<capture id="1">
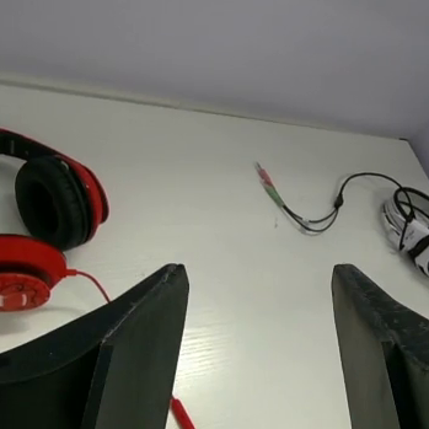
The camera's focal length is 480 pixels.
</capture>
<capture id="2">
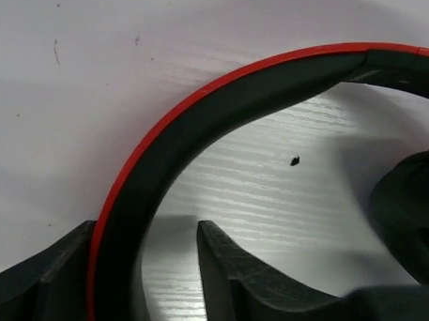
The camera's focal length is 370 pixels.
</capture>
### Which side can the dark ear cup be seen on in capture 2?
Right

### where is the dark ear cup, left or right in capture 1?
Left

